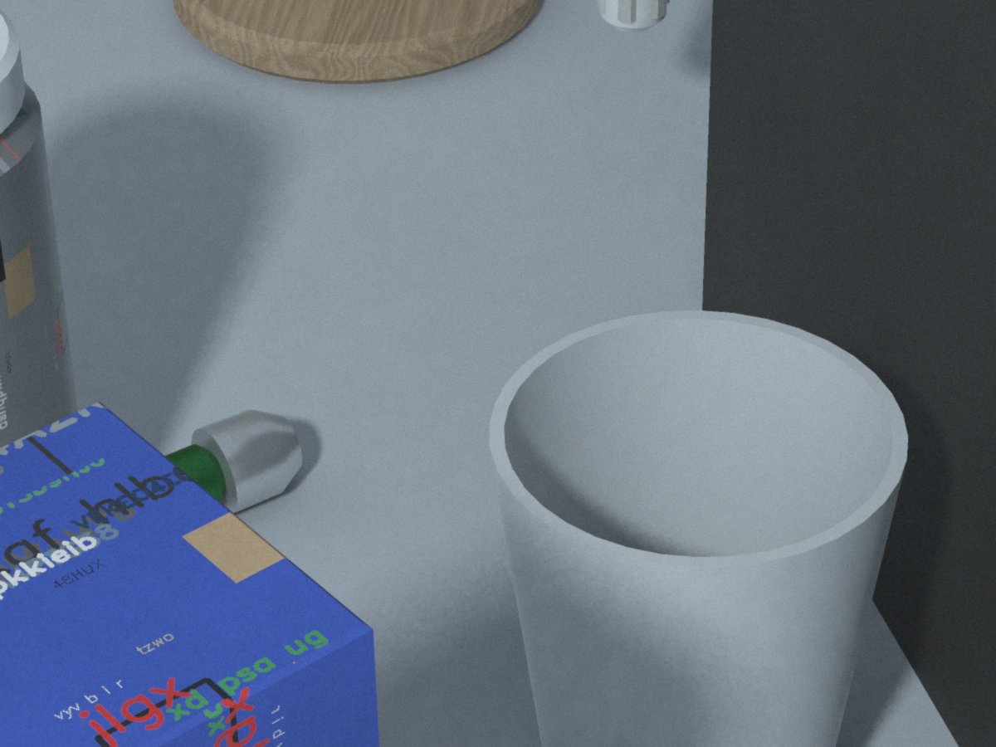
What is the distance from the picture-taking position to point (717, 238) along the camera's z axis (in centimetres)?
77.2

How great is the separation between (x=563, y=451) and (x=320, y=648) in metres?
0.27

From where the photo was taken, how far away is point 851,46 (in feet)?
2.13

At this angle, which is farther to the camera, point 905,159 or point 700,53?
point 700,53

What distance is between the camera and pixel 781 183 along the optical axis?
713 mm

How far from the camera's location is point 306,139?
2.856 ft

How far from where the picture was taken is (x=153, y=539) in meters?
0.37

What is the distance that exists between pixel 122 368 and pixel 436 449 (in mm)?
91

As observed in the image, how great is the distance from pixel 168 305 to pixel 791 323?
18.0 centimetres

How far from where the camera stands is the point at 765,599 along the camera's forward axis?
0.56 meters

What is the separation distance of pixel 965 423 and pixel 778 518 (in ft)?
0.15

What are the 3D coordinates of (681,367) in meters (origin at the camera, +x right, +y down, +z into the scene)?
(0.039, -0.001, 0.623)

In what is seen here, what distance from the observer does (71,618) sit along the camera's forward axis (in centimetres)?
35.8

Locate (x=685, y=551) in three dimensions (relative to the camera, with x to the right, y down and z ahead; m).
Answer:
(0.041, 0.039, 0.646)

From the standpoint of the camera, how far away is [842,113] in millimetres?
662

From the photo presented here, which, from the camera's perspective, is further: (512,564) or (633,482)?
(633,482)

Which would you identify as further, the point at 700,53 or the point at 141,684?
the point at 700,53

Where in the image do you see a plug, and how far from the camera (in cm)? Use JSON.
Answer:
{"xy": [242, 457], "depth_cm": 71.7}
